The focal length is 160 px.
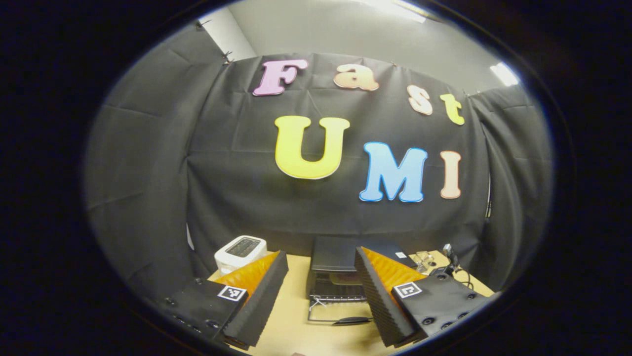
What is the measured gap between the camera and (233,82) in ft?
2.19

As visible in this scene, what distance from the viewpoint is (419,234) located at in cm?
69.1

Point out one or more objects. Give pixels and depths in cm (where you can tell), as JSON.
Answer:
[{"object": "glass door", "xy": [337, 310]}, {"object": "white toaster", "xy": [240, 252], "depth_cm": 46.1}, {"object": "black electric oven", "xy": [340, 253], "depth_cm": 48.0}]

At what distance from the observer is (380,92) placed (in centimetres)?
67.8

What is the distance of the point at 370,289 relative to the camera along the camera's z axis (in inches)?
3.21

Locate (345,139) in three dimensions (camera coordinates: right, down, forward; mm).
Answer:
(136, -218, 699)

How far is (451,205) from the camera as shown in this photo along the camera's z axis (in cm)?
66.1

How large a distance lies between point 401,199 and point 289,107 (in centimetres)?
76.0

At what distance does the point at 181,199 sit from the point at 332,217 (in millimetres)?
773

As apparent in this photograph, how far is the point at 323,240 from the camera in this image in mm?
586

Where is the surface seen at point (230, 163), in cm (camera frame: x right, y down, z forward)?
(-42.7, -9.7, 69.5)

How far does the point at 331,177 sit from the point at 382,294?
0.64 meters

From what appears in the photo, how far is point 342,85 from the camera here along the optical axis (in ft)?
2.29

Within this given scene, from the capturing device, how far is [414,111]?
67.2 centimetres

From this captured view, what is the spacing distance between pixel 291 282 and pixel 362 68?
4.245 ft

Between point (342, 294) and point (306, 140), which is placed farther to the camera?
point (306, 140)

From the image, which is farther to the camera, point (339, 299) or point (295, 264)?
point (295, 264)
